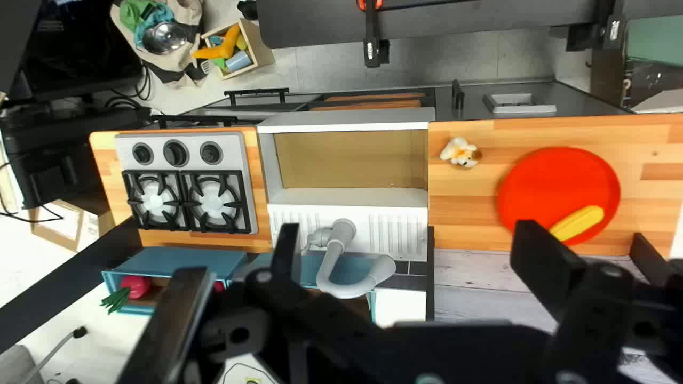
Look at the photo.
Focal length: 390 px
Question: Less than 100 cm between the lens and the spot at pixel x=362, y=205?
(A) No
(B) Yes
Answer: B

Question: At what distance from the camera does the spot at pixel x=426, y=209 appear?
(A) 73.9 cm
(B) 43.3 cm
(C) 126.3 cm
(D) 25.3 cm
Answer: A

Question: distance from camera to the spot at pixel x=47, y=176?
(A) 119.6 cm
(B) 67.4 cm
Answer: A

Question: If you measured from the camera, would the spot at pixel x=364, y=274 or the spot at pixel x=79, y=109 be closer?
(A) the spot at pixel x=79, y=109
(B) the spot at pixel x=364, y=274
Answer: B

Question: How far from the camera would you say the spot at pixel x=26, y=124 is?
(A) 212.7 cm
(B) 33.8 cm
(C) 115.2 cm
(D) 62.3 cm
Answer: C

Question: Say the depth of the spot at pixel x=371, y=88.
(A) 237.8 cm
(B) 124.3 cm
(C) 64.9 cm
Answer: B

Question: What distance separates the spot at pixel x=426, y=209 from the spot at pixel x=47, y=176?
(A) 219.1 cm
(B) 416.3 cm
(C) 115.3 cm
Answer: C

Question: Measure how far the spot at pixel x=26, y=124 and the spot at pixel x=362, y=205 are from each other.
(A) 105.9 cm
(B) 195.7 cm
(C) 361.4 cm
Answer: A

